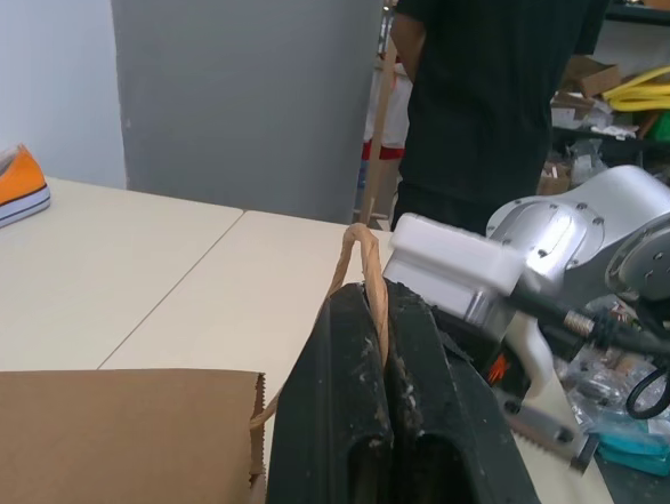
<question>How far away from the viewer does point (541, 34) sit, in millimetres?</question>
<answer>Approx. 874mm.</answer>
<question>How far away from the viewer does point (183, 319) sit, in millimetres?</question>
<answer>Approx. 431mm.</answer>
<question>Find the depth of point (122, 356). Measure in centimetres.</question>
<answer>Approx. 37.7cm.</answer>
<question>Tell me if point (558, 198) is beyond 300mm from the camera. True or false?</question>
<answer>False.</answer>
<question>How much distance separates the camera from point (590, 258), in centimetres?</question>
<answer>Approx. 22.0cm.</answer>
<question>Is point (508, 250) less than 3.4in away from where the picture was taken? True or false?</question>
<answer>False.</answer>
